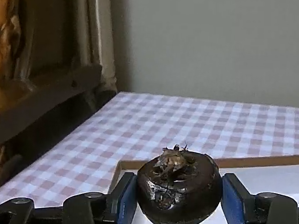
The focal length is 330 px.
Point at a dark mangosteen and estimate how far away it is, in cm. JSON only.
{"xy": [179, 195], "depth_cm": 13.2}
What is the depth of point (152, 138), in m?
0.464
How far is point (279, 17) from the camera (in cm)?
55.9
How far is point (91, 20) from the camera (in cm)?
62.4
